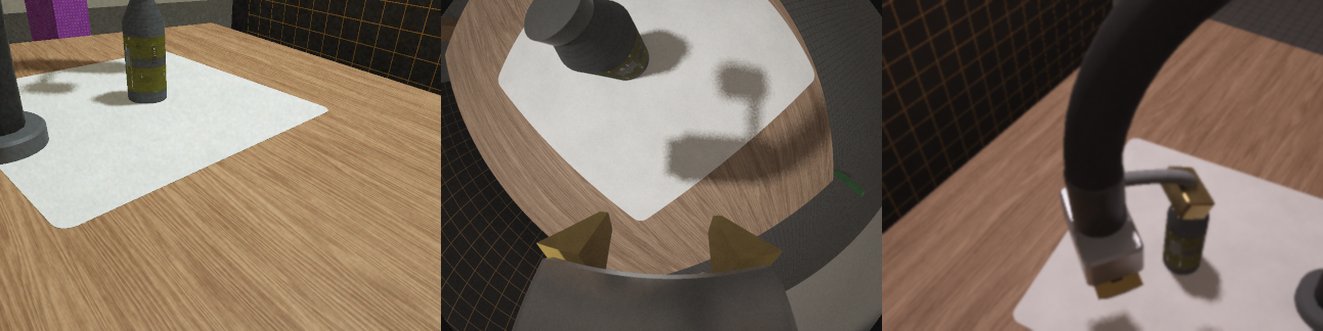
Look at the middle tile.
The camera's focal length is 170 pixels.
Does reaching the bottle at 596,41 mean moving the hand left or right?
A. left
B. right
A.

